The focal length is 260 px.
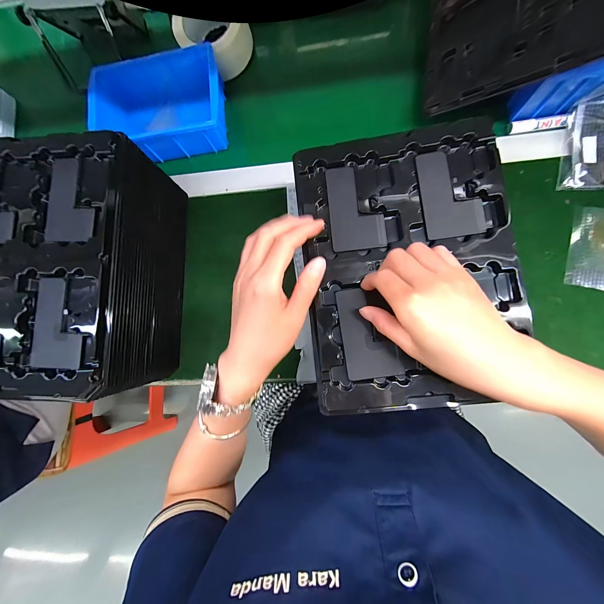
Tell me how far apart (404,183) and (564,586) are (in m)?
0.326

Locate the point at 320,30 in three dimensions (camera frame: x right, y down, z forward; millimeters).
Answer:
(30, -436, 423)

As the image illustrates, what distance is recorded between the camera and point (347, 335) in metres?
0.282

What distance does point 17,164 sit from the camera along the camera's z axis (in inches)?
11.81

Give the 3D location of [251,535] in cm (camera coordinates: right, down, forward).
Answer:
(-4.0, 18.9, 21.3)

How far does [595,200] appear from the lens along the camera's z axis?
354mm

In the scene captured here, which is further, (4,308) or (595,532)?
(4,308)

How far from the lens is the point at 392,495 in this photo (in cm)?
21.2

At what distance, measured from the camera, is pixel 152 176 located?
1.136 ft

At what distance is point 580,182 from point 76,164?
0.630 m

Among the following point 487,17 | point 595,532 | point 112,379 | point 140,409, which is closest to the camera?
point 595,532

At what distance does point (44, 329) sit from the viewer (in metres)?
0.282

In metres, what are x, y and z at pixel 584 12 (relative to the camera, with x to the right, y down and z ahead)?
(0.290, -0.297, 0.271)

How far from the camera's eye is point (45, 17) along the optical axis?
0.426m

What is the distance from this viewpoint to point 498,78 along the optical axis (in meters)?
0.310

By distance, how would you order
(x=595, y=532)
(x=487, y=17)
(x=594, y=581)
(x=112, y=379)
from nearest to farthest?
(x=594, y=581) < (x=595, y=532) < (x=112, y=379) < (x=487, y=17)

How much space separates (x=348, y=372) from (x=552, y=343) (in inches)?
11.00

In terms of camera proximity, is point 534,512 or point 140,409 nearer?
point 534,512

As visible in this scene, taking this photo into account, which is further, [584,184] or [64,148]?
[584,184]

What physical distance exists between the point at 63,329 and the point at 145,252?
0.122 meters

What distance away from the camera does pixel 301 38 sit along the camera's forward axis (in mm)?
430

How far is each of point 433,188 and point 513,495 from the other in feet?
0.950

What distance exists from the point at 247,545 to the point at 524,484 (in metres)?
0.249
